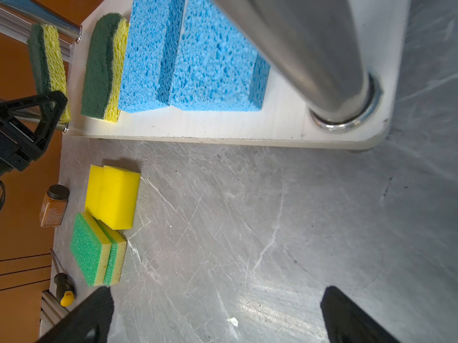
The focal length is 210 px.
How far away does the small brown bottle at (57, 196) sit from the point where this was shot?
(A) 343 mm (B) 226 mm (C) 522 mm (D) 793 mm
C

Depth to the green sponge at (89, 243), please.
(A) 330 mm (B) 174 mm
A

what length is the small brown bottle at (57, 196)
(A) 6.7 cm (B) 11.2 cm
B

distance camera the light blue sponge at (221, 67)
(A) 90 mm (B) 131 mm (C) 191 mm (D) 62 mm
B

